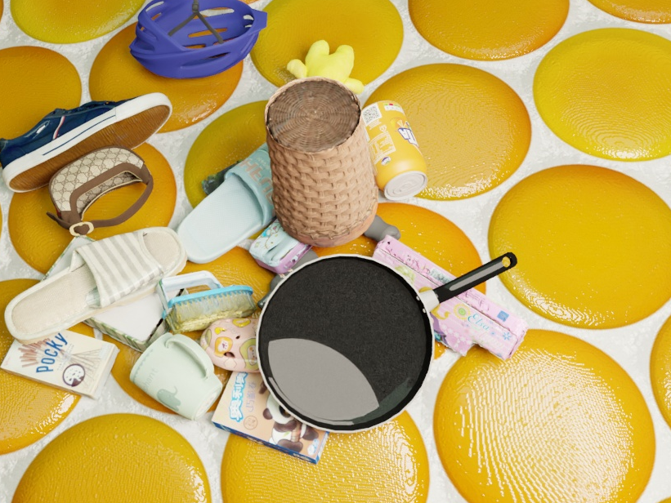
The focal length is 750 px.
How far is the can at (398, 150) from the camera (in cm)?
114.3
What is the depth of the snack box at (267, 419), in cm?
100.1
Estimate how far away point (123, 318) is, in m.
1.08
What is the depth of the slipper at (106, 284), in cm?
106.1
